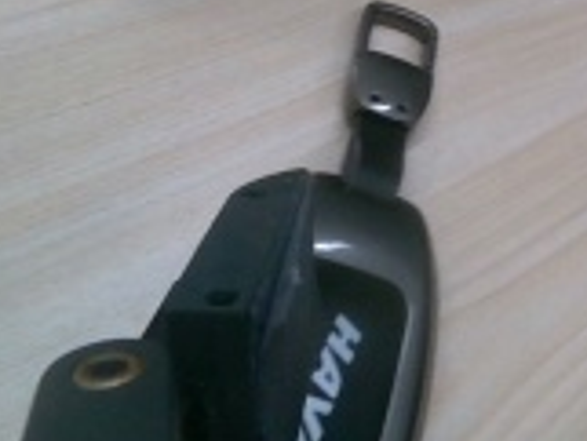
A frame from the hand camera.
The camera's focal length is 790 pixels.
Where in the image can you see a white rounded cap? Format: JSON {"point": null}
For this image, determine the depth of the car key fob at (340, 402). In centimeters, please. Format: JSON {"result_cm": 14.5}
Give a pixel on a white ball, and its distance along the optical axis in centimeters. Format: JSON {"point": null, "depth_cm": null}
